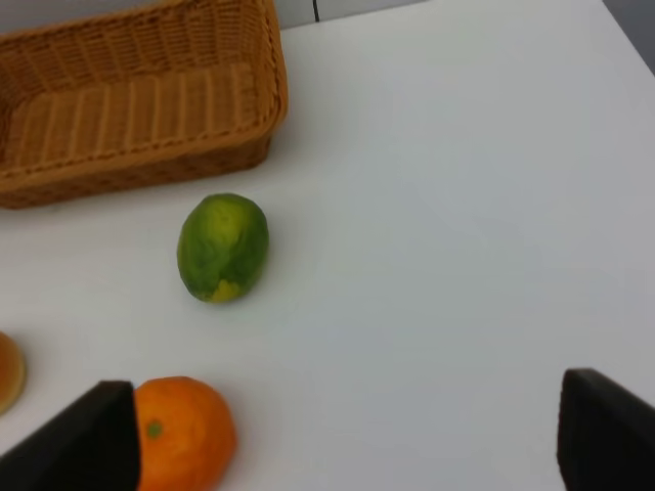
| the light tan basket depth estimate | 58.2 cm |
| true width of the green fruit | 6.2 cm |
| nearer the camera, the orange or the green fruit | The orange |
